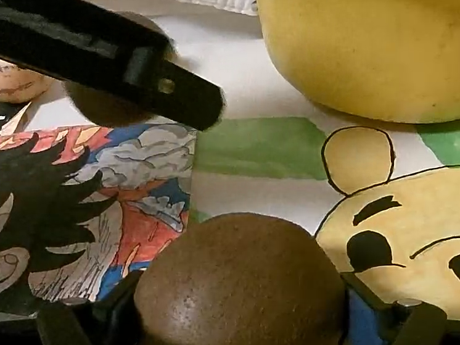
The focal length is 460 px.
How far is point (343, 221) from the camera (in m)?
0.20
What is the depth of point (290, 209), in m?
0.21
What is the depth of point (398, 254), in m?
0.18
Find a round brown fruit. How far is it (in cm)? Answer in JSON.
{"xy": [235, 302], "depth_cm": 10.8}
